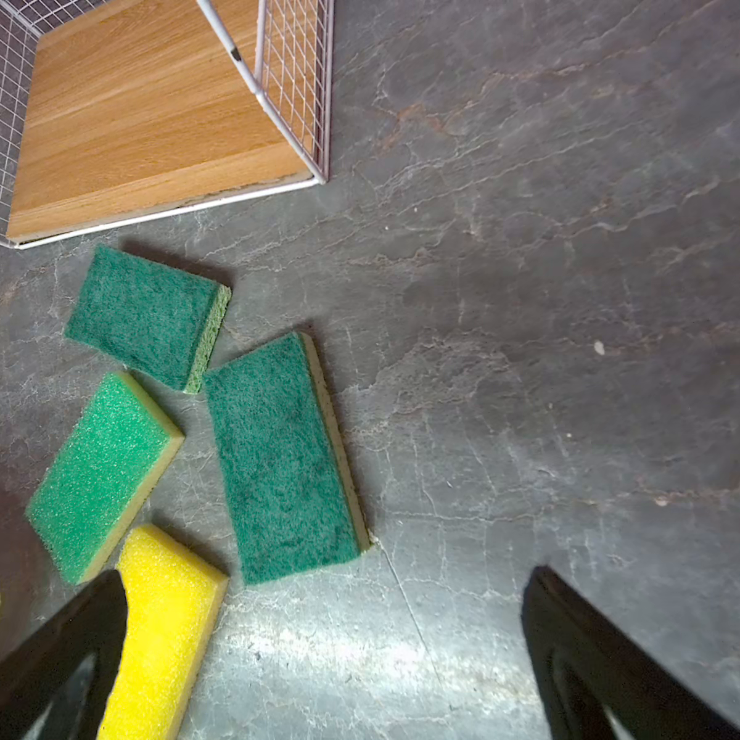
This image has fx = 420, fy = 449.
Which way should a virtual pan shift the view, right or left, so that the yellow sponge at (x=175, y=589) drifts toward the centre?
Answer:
left
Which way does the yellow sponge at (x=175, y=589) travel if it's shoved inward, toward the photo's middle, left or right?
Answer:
right
